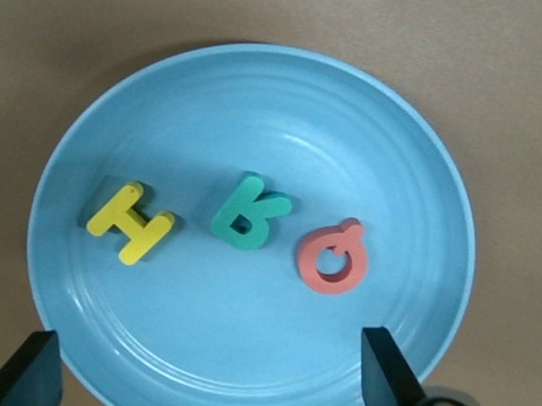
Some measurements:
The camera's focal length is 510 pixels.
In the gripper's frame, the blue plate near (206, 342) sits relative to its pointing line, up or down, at 47 mm down.
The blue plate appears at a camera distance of 256 mm.
